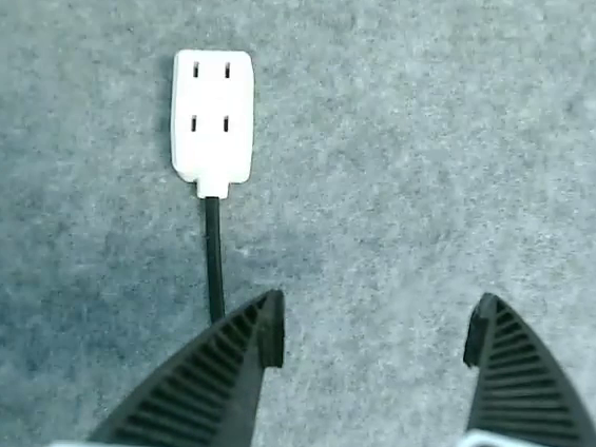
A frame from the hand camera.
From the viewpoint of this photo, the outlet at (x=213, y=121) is 178mm away.
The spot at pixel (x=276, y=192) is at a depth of 192mm.
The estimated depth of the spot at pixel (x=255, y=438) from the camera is 174mm.
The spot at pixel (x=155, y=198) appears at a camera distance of 191mm.
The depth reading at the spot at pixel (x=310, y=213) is 191mm.
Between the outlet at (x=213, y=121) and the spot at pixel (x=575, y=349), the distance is 163mm.
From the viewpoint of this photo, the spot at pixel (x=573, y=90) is 201mm away.
